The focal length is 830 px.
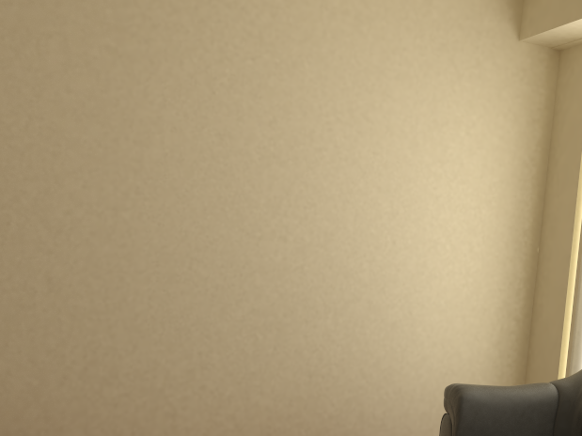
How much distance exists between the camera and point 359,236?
483cm

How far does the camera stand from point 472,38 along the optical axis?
5.00 m

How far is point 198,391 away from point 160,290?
1.95 ft

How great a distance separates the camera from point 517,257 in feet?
16.7

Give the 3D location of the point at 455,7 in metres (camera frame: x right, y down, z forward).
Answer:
(0.99, -1.27, 4.97)

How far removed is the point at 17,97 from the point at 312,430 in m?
2.41

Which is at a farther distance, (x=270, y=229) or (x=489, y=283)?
(x=489, y=283)

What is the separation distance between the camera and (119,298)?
4.47 metres

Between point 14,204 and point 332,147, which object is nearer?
point 14,204

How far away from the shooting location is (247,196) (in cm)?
465

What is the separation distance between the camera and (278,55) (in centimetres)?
468

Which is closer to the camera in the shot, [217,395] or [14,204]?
[14,204]

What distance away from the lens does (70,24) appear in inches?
173

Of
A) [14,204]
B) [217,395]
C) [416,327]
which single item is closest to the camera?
[14,204]

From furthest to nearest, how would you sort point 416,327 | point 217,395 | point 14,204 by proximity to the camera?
1. point 416,327
2. point 217,395
3. point 14,204

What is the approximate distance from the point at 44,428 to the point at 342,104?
7.77 ft

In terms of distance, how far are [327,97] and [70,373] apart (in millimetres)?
2046

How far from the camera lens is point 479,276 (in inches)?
198

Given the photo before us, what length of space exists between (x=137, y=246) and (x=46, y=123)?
0.78 meters

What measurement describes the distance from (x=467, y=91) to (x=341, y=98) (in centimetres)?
81

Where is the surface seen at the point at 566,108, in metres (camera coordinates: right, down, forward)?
(1.69, -0.67, 5.02)

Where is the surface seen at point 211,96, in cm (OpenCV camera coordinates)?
(-43, -66, 458)

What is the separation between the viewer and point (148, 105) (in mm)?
4500
